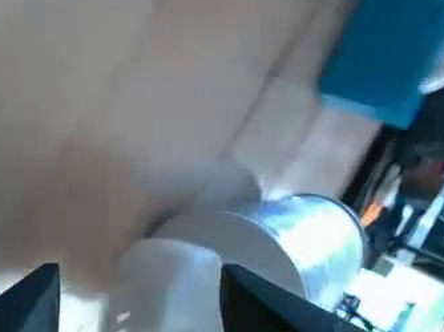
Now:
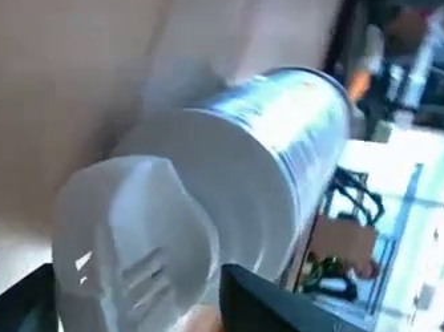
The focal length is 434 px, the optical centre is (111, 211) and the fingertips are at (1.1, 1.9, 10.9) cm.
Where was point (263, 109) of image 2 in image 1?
[293, 226]
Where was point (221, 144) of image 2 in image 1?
[255, 248]
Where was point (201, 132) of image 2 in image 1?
[240, 234]
